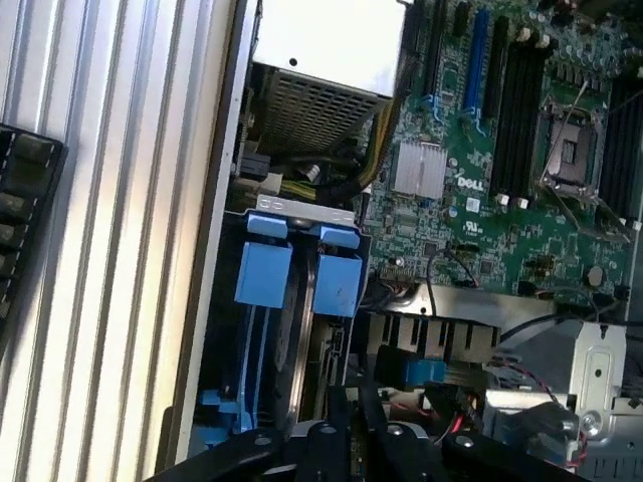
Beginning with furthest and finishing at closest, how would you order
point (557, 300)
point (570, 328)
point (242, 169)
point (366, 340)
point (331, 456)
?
point (557, 300), point (570, 328), point (366, 340), point (242, 169), point (331, 456)

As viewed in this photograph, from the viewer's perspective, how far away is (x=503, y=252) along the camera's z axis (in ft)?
1.161

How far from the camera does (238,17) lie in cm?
15.2

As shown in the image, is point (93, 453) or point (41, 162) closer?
point (41, 162)

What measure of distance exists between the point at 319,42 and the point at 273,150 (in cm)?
12.6

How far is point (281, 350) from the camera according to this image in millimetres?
210

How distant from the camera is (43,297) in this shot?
11.23 inches

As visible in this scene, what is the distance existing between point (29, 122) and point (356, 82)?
0.823 feet

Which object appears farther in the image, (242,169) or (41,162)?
(41,162)

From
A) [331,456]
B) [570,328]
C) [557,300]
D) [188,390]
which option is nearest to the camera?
[331,456]

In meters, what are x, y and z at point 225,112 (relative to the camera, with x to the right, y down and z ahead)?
(-0.036, -0.050, 0.149)

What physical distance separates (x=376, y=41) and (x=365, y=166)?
0.085 m

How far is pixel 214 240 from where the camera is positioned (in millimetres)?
148

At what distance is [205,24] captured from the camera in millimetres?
311

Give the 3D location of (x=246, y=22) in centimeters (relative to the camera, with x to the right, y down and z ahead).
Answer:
(-2.8, -8.5, 15.0)

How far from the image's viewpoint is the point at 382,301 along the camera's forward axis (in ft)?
1.024

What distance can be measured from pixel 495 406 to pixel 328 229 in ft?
0.608

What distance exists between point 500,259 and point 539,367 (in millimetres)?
96

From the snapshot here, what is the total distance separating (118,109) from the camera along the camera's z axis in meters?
0.295

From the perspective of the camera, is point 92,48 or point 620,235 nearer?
point 92,48

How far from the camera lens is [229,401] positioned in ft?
0.638

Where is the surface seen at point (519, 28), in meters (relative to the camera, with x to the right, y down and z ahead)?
(0.179, -0.195, 0.351)

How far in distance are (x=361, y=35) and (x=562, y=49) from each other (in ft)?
0.989
